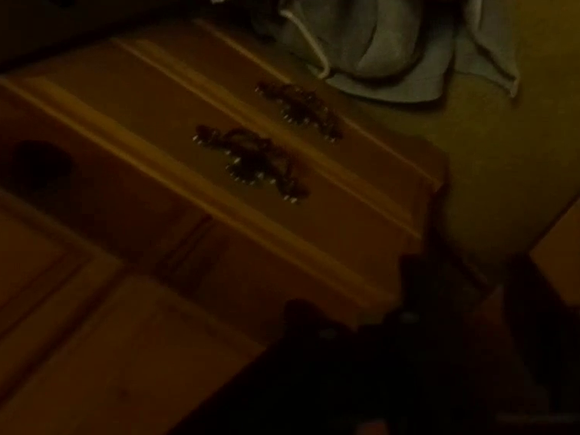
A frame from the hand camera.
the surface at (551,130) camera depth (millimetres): 718
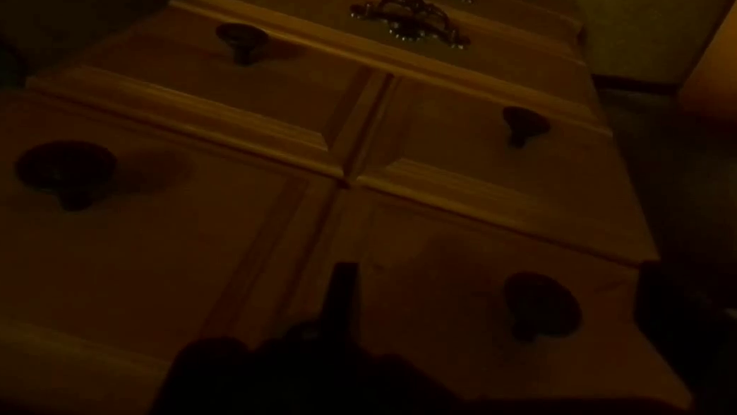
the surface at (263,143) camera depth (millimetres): 279
